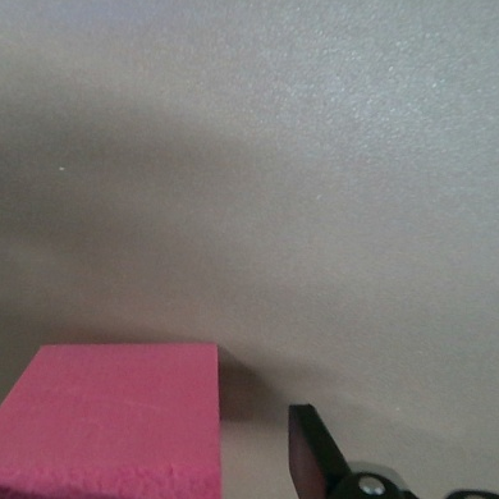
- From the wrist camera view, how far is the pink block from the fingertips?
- I estimate 57 millimetres.
